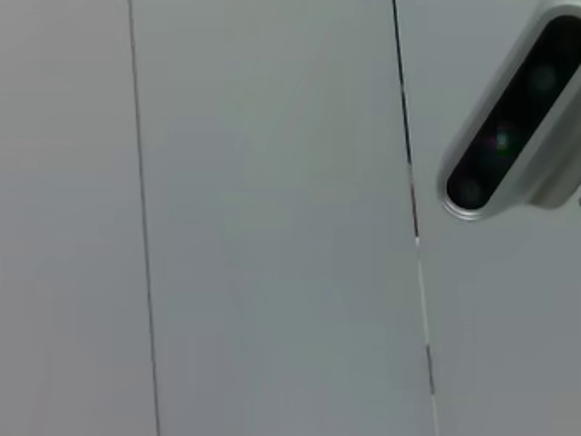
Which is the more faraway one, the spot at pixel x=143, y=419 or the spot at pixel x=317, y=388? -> the spot at pixel x=317, y=388
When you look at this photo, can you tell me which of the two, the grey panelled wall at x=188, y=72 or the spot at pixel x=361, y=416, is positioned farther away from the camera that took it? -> the spot at pixel x=361, y=416
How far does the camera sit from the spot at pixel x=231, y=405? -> approx. 28.2 inches
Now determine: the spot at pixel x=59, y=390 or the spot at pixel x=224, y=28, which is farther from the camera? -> the spot at pixel x=224, y=28
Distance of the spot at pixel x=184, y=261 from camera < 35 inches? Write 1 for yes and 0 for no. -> 1
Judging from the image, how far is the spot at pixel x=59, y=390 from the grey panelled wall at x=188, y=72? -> approx. 9.4 inches
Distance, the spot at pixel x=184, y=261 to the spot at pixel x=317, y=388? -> approx. 7.2 inches
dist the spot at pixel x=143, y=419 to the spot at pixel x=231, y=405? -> approx. 3.6 inches
